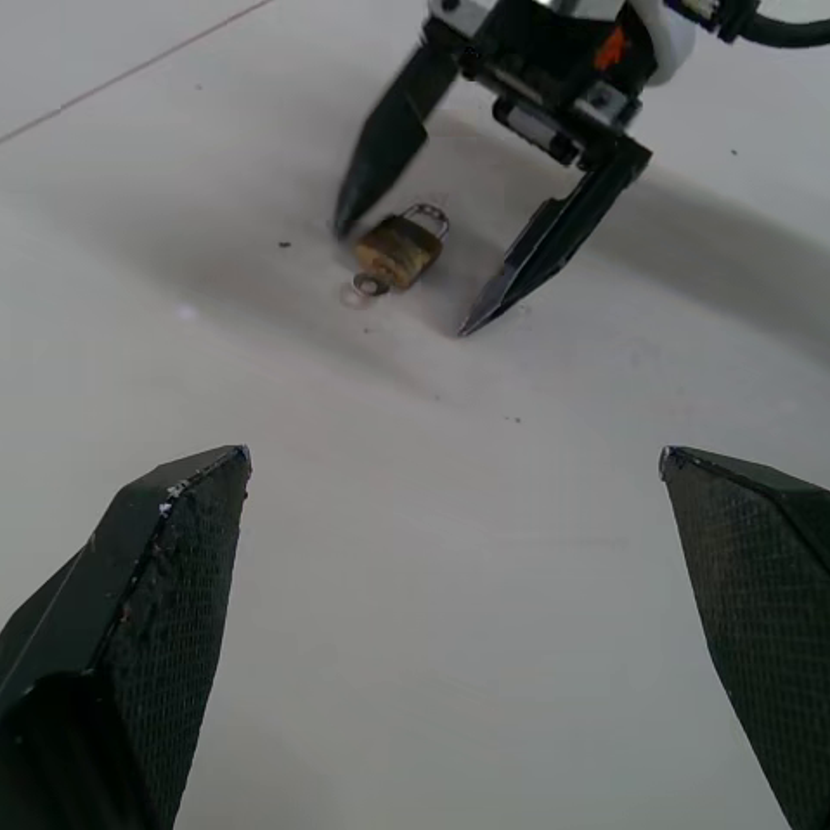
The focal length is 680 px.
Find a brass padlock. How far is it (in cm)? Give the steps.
Pixel: (395, 253)
Opposite edges: (376, 227), (422, 273)
Size in the image = √((422 − 376)² + (273 − 227)²) = 65 px
Real size ≈ 2.3 cm
Distance from the camera = focal length × real size / size in the image = 680 × 2.3 / 65 = 24.1 cm
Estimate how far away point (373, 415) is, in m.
0.20
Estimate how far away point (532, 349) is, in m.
0.23
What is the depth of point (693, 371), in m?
0.24
